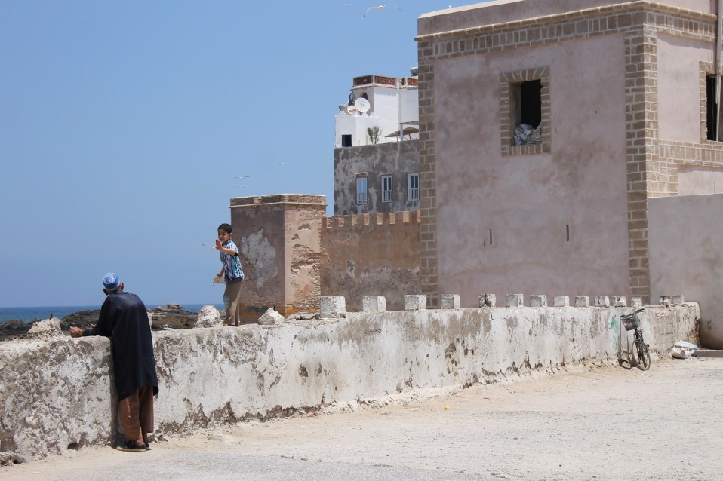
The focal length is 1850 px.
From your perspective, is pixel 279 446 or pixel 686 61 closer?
pixel 279 446

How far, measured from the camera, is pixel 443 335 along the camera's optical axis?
1786 centimetres

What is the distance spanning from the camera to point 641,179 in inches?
1236

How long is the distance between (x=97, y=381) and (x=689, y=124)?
893 inches

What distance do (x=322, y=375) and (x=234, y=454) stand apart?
3.09 meters

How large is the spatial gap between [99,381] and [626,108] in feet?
69.9

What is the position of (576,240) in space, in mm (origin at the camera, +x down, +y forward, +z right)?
(7, 32684, 3789)

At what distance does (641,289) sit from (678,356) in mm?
4738

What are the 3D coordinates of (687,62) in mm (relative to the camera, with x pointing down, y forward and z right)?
(-3167, 32856, 5792)

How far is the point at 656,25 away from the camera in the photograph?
31.9 metres

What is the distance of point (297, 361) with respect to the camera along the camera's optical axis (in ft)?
47.7

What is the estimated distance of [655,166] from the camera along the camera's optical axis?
31.7 meters

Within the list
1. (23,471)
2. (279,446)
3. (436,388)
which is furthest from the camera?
(436,388)

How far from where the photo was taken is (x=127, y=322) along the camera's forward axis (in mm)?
11863

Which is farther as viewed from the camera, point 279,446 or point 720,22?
point 720,22

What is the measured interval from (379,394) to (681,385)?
4.90 meters

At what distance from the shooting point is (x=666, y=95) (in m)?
32.2

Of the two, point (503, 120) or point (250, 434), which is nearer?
point (250, 434)

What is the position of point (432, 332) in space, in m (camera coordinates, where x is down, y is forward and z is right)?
(0.87, 17.53, 0.67)

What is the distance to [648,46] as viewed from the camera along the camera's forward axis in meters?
31.7

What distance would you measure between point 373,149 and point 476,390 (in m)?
56.8

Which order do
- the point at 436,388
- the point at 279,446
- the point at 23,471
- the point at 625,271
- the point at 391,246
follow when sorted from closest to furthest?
the point at 23,471 → the point at 279,446 → the point at 436,388 → the point at 625,271 → the point at 391,246

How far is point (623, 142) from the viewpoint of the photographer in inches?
1260
